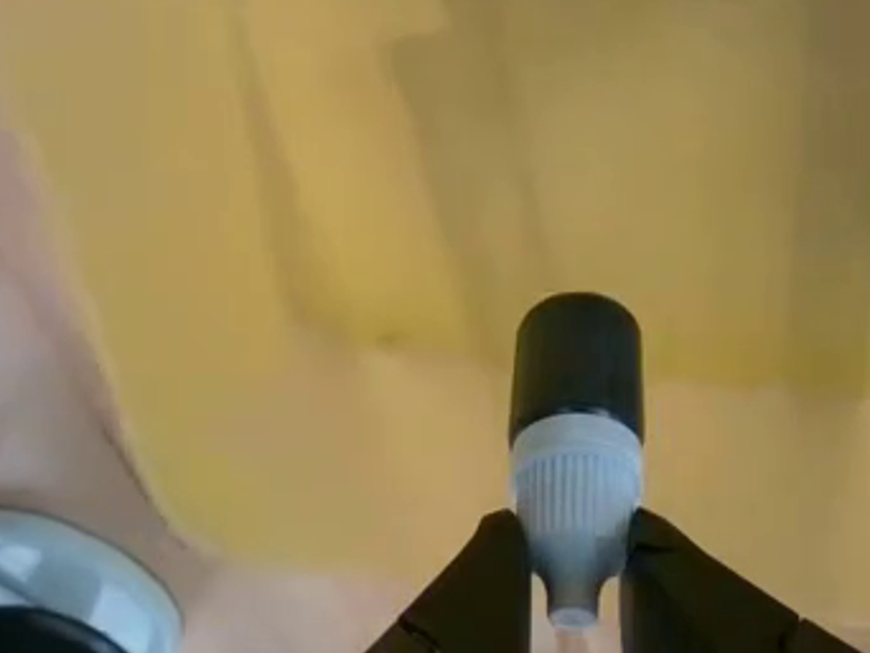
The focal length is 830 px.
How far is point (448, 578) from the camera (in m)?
0.09
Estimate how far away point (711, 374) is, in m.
0.22
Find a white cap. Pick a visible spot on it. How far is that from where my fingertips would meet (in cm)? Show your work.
Where the fingertips would meet: pixel (589, 560), depth ≈ 10.9 cm
White cap: pixel (578, 451), depth ≈ 10.4 cm
Ahead = object depth - fingertip depth = 10.4 - 10.9 = -0.5 cm
Right of the fingertips ≈ -0.2 cm
Down from the fingertips ≈ -1.5 cm
Total distance = √(ahead² + right² + down²) = √((-0.5)² + (-0.2)² + (-1.5)²) = 1.6 cm
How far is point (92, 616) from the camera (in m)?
0.29
